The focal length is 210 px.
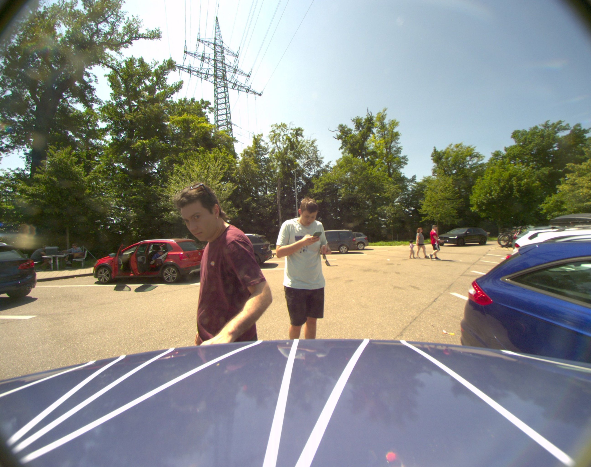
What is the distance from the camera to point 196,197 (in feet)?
48.4

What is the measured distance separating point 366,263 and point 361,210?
20.6 m

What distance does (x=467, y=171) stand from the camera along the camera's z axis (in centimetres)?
3910

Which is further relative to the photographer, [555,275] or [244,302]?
[555,275]

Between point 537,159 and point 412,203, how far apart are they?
123ft

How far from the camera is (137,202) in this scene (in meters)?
19.3

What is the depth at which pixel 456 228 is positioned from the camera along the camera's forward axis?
35.8 meters

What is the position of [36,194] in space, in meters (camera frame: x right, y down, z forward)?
(-13.96, -2.19, 11.12)

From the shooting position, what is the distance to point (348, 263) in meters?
10.8

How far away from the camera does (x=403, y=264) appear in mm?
10121

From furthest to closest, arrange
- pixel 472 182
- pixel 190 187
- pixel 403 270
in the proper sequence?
pixel 472 182 > pixel 190 187 > pixel 403 270

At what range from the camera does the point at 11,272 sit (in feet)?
17.0

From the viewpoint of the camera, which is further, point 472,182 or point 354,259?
point 472,182

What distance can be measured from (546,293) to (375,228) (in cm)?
3198

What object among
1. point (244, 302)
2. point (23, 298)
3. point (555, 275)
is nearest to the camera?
point (244, 302)

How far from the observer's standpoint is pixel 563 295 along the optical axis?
1.27 meters

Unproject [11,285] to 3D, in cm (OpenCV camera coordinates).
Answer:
(-708, 124, 516)

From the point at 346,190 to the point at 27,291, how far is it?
28.7m

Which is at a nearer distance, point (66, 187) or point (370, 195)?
point (66, 187)

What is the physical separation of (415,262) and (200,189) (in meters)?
16.1

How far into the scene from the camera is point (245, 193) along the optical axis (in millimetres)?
26170

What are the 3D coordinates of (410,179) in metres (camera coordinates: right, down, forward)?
(21.75, -10.81, 39.55)

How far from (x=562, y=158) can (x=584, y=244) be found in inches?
2663
